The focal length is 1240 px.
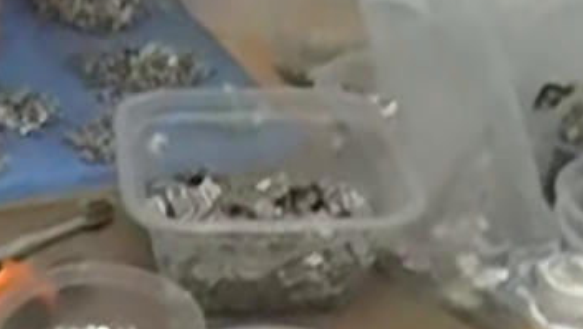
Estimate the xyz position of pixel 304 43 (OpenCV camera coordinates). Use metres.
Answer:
(0.010, -0.098, 1.033)

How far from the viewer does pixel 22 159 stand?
83.5 cm

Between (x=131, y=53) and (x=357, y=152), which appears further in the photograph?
(x=131, y=53)

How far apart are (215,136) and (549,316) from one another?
12.11 inches

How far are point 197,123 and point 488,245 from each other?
8.34 inches

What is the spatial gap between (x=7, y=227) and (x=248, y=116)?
19.0cm

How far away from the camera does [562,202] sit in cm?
75.7

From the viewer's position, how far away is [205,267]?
0.72 metres

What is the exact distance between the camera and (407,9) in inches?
28.95

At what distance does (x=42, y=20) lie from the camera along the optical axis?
42.50 inches

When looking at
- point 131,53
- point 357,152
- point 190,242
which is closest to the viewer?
point 190,242

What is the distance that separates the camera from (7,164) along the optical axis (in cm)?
83.2

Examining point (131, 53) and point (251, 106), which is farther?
point (131, 53)

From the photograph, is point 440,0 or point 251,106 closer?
point 440,0

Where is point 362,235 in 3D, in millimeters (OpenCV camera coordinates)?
(40, 41, 715)

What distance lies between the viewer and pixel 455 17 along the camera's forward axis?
0.71 metres

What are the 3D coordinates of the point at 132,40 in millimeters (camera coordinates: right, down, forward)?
(-129, -101, 1016)

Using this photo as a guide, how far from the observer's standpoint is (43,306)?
682 mm

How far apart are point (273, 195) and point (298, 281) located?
8.2 centimetres

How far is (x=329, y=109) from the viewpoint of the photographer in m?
0.85

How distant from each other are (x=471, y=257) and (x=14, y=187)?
0.998 feet

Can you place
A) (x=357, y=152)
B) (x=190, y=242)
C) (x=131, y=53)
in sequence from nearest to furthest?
(x=190, y=242) → (x=357, y=152) → (x=131, y=53)

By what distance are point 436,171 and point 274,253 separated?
0.340ft
